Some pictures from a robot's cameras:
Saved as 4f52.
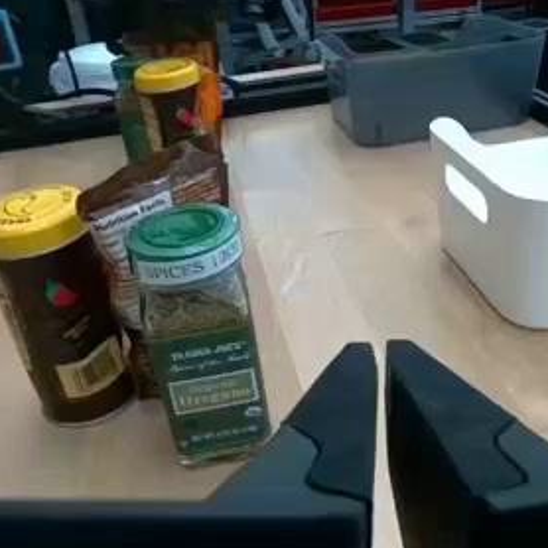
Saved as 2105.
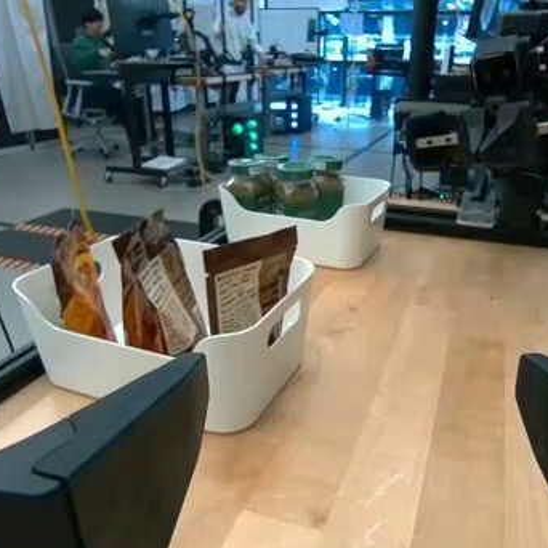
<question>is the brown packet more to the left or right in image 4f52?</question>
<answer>left</answer>
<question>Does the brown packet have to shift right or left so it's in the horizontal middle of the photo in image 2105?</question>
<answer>right</answer>
